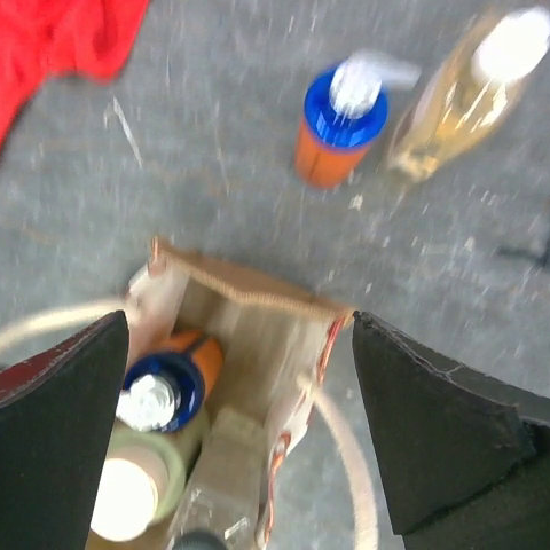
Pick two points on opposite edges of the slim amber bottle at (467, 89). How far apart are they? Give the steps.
Physical size ≈ 5.1 cm
Endpoints: (439, 68), (505, 118)
Size in pixels = √((505 − 439)² + (118 − 68)²) = 83 px
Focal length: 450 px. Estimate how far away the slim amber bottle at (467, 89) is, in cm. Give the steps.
Depth = focal length × physical size ÷ size in pixels = 450 × 5.1 ÷ 83 = 27.7 cm
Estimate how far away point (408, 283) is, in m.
0.416
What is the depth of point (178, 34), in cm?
43.4
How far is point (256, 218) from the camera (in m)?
0.426
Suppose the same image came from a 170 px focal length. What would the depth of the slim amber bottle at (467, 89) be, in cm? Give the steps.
Depth = focal length × physical size ÷ size in pixels = 170 × 5.1 ÷ 83 = 10.4 cm
